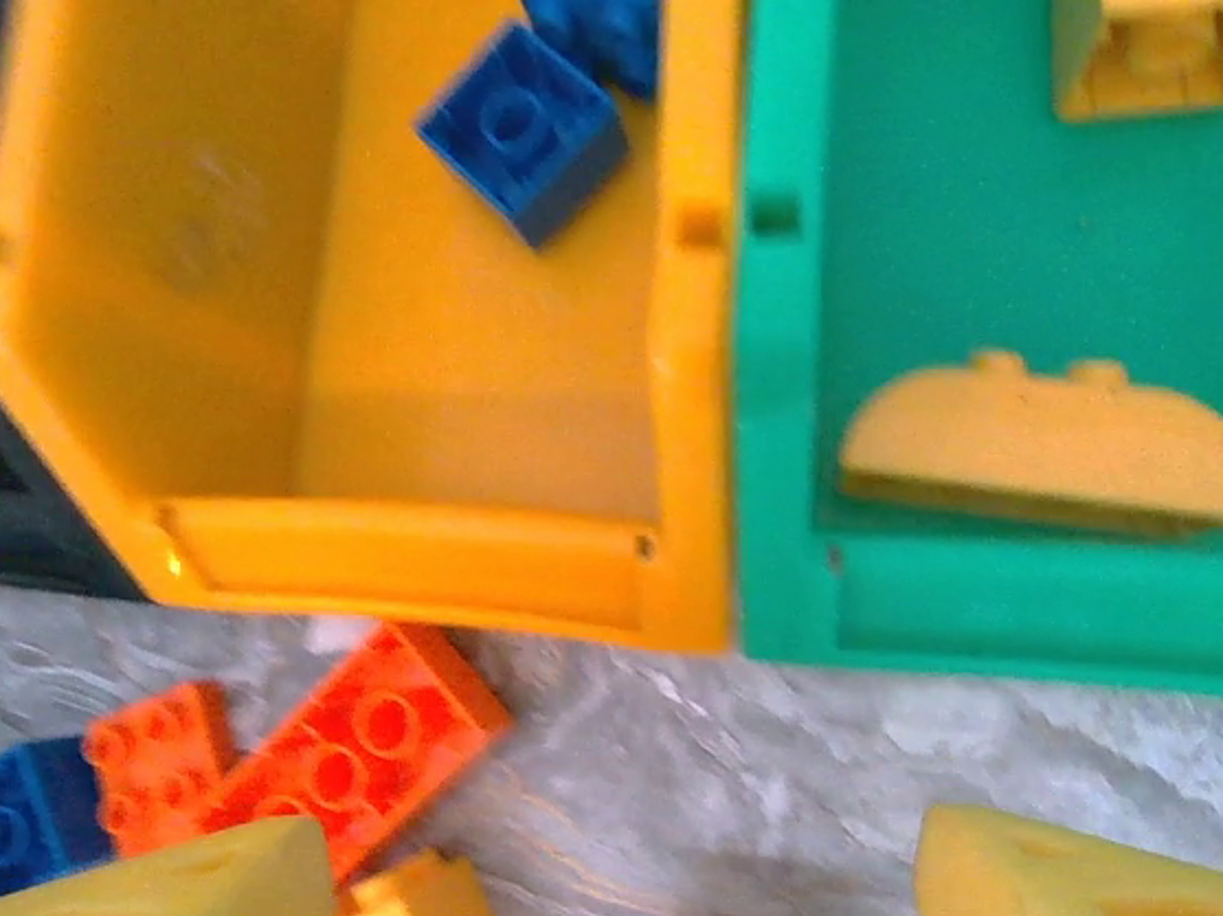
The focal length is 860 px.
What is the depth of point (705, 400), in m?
0.113
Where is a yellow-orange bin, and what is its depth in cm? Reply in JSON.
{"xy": [306, 383], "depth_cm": 20.5}
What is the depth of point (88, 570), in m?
0.177
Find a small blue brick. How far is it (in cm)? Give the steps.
Position in the image: (530, 130)
Edges: (463, 73), (593, 192)
Size in the image = √((593 − 463)² + (192 − 73)²) = 176 px
Physical size ≈ 3.6 cm
Depth = focal length × physical size / size in the image = 860 × 3.6 / 176 = 17.6 cm
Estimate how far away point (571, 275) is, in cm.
19.4
